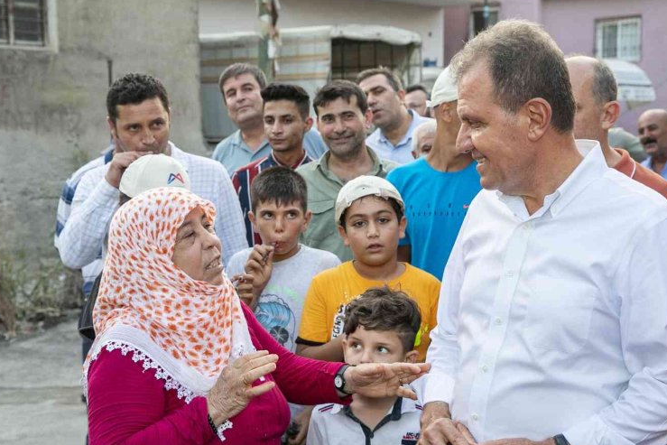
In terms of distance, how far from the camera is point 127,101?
4057mm

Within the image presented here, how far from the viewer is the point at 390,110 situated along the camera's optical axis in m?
6.55

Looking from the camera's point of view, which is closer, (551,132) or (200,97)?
(551,132)

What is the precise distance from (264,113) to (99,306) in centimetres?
254

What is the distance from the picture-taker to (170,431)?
88.4 inches

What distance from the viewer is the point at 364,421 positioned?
297 centimetres

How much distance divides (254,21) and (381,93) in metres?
10.4

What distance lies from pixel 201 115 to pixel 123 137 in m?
8.70

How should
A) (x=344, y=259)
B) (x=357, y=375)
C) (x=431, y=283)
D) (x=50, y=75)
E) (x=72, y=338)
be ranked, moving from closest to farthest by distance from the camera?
(x=357, y=375) < (x=431, y=283) < (x=344, y=259) < (x=72, y=338) < (x=50, y=75)

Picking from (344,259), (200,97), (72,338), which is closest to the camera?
(344,259)

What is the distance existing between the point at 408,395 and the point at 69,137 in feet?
28.2

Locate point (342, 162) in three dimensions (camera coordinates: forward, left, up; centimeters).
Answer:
(440, -5, 33)

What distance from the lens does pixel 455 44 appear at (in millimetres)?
23004

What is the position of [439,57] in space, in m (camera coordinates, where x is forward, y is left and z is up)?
(20.74, -2.74, 4.29)

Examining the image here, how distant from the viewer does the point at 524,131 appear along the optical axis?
2.15 metres

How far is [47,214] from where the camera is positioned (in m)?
10.2

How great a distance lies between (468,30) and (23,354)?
60.0 feet

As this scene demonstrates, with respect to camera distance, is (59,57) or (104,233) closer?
(104,233)

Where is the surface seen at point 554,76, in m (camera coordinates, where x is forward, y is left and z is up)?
(2.15, -0.60, 0.39)

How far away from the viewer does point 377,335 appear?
2.99 metres

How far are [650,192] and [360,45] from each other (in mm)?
13697

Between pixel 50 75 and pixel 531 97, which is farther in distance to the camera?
pixel 50 75

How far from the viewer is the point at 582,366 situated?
82.7 inches
